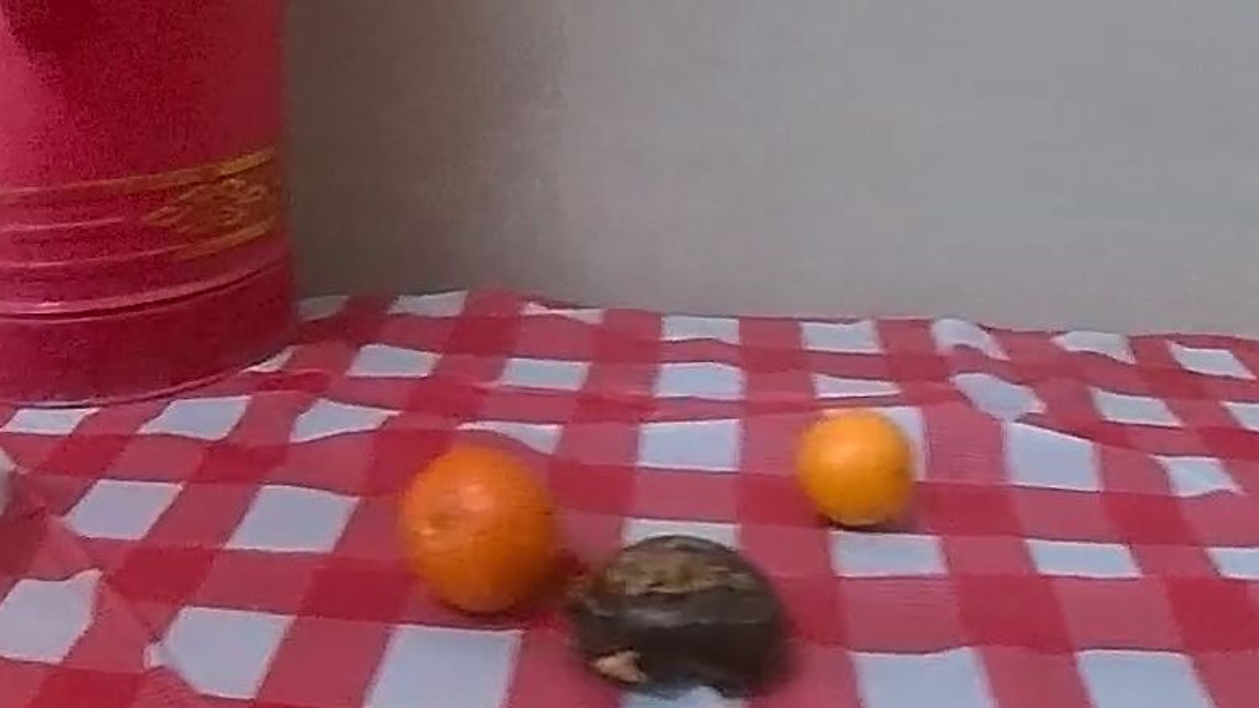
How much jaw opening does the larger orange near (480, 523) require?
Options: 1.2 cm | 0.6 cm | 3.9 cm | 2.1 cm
3.9 cm

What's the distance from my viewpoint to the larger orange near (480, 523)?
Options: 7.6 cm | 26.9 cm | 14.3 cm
26.9 cm

